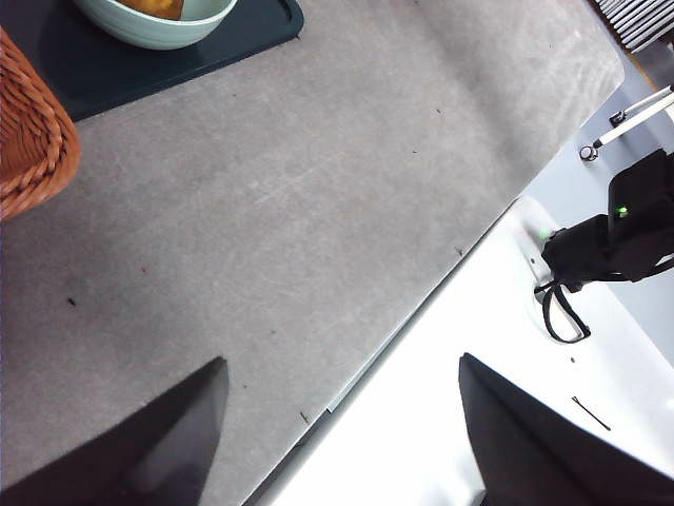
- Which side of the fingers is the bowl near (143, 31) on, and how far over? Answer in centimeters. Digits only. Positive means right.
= -12.8
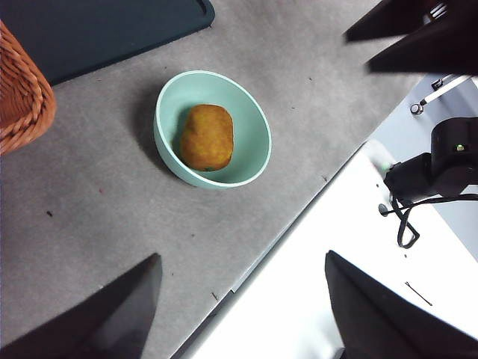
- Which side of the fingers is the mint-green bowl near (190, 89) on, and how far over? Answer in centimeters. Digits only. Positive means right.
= -5.7
